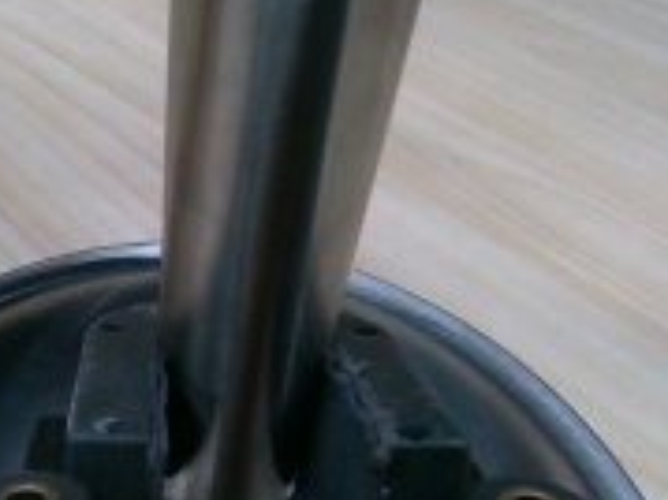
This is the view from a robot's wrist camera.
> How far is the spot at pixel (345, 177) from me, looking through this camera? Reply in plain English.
The spot at pixel (345, 177) appears at a camera distance of 6.9 centimeters.
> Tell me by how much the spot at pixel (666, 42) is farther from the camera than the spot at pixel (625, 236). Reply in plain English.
How much farther the spot at pixel (666, 42) is than the spot at pixel (625, 236) from the camera: 8.0 centimeters.
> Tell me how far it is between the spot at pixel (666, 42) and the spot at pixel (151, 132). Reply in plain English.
The Euclidean distance from the spot at pixel (666, 42) to the spot at pixel (151, 132) measures 17.0 centimeters.
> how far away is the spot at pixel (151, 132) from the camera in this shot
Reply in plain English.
The distance between the camera and the spot at pixel (151, 132) comes out to 20.8 centimeters.
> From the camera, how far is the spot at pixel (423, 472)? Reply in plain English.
The spot at pixel (423, 472) sits 7.2 centimeters from the camera.
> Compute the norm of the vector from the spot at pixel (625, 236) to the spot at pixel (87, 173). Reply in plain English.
Straight-line distance, the spot at pixel (625, 236) to the spot at pixel (87, 173): 12.6 centimeters.
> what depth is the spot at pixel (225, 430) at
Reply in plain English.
From the lens, the spot at pixel (225, 430) is about 8.3 centimeters away.
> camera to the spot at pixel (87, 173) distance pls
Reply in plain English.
The z-distance from the camera to the spot at pixel (87, 173) is 19.1 centimeters.
